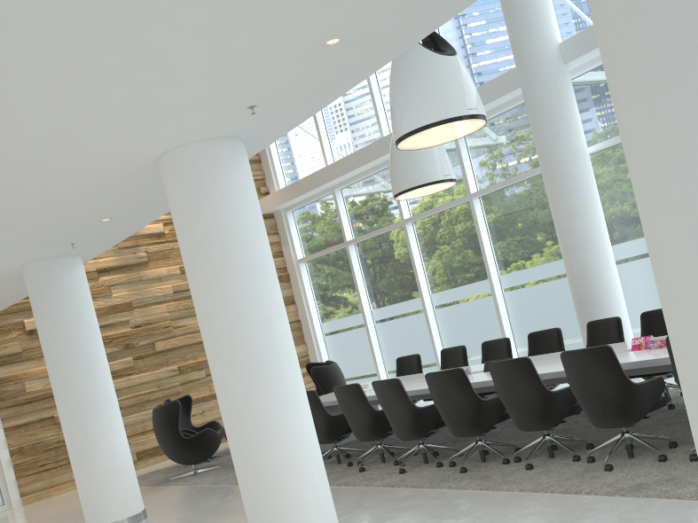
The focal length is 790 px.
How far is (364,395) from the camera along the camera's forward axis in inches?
324

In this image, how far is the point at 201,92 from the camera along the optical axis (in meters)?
4.74

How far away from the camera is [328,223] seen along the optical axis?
1580 cm

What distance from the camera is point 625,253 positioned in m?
11.1

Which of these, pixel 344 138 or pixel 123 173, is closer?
pixel 123 173

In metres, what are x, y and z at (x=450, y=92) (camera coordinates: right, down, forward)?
(0.89, -1.47, 7.09)

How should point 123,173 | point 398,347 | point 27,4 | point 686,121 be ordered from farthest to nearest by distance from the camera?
point 398,347 → point 123,173 → point 27,4 → point 686,121

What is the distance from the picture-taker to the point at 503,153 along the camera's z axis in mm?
12522

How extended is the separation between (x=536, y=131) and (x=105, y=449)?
272 inches

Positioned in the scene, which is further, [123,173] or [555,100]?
[555,100]

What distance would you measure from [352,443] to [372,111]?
6570 millimetres

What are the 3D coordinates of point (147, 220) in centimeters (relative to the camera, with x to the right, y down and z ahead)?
(-203, -41, 800)

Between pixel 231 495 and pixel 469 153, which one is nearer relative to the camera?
pixel 231 495

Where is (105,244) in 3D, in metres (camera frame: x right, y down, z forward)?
(-2.69, -0.19, 8.73)

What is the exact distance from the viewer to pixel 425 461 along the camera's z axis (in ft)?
25.8

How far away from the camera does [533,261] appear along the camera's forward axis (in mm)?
12319

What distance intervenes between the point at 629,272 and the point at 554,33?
11.1 ft

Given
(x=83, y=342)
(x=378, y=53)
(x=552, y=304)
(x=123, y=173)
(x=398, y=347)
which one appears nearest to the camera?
(x=378, y=53)

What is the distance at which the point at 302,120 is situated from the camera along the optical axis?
587cm

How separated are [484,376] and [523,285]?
187 inches

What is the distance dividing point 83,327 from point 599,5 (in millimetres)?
7177

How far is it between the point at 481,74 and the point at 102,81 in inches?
367

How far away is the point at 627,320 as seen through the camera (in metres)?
10.6
